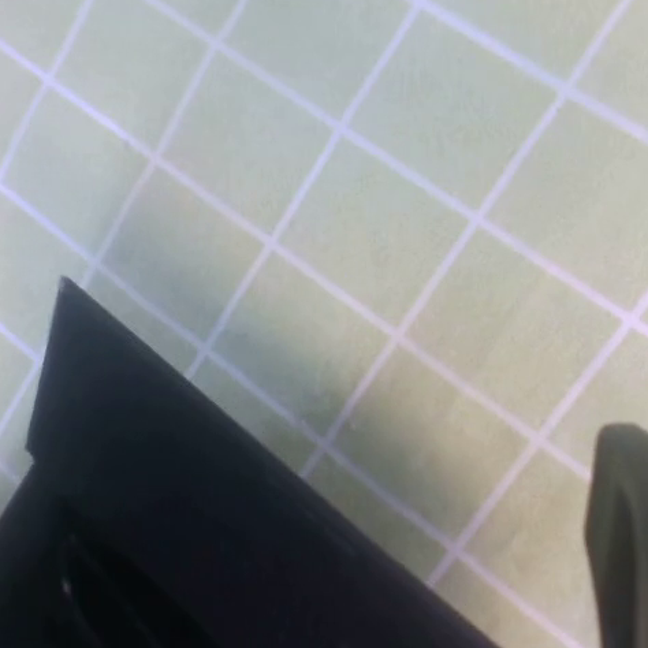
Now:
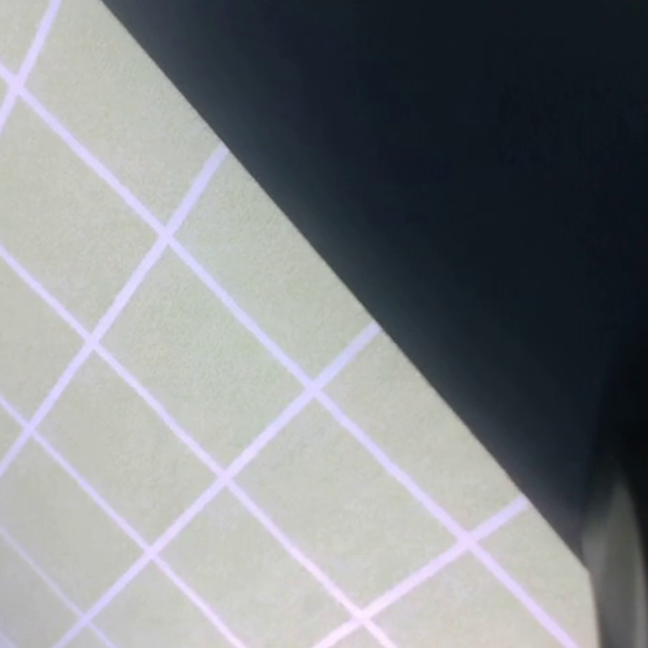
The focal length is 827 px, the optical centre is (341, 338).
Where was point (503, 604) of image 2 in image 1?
out of view
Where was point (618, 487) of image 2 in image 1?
on the gripper
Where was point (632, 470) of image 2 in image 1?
on the gripper
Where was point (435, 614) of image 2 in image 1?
out of view
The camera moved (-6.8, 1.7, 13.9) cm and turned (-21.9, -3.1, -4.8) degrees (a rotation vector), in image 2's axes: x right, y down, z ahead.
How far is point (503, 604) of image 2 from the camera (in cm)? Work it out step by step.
Same point in image 1: out of view, so can't triangulate
Depth by eye ≈ 18.9 cm
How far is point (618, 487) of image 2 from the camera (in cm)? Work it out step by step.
Same point in image 1: it moves with the camera, so can't triangulate
Depth by eye ≈ 10.6 cm
